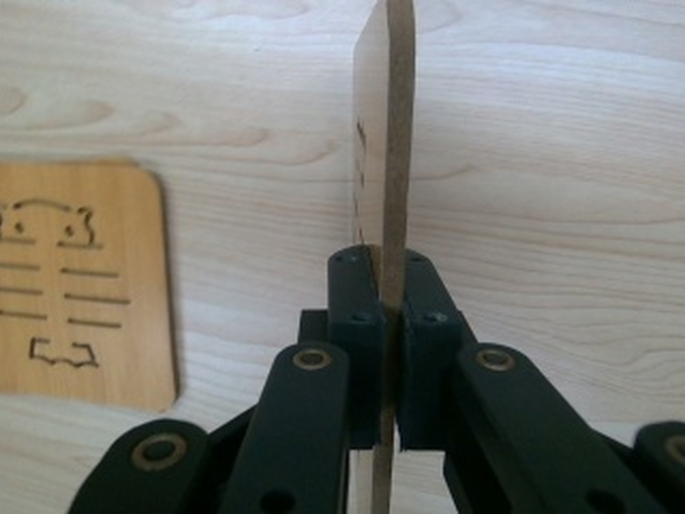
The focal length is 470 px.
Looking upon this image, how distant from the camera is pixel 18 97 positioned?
24.1cm

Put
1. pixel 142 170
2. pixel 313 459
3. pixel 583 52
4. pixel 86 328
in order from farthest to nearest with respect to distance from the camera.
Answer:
pixel 86 328 > pixel 142 170 > pixel 583 52 > pixel 313 459

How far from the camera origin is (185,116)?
0.229 m

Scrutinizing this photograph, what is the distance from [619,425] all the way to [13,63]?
0.360 m

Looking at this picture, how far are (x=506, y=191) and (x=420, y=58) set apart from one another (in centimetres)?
7.1

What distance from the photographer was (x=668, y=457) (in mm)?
56

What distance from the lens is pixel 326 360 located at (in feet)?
0.243

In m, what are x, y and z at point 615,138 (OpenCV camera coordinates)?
(0.118, -0.052, 0.202)

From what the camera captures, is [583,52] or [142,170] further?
[142,170]

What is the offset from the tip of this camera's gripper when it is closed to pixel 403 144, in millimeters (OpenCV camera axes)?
(3, -25, -34)

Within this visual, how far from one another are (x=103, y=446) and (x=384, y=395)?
27.7cm

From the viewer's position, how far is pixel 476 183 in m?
0.215

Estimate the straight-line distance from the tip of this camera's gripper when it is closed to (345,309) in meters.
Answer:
0.030

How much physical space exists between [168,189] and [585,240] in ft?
0.676

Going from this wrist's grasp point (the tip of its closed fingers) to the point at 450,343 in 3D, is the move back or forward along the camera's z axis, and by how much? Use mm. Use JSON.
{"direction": "back", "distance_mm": 34}

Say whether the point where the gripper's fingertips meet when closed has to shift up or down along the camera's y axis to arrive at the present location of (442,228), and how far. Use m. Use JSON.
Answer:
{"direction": "up", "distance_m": 0.020}

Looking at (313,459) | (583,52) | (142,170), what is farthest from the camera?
(142,170)

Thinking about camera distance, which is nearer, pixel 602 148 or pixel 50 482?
pixel 602 148

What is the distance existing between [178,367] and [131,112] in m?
0.142

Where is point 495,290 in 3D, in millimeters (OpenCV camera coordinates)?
(74, 16, 227)

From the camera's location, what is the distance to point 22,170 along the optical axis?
242mm

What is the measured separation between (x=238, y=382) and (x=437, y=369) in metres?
0.205

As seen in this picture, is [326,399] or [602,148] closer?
[326,399]

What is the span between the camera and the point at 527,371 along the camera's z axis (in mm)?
72

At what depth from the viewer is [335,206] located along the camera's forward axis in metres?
0.229

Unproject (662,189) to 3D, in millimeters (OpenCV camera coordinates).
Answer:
(140, -30, 204)

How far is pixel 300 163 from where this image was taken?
22.6 centimetres
